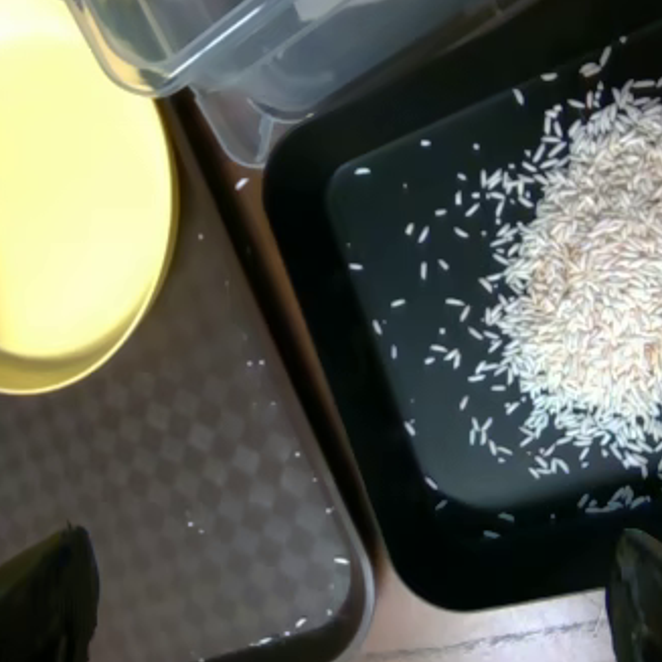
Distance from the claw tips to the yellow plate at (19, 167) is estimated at 30 centimetres.
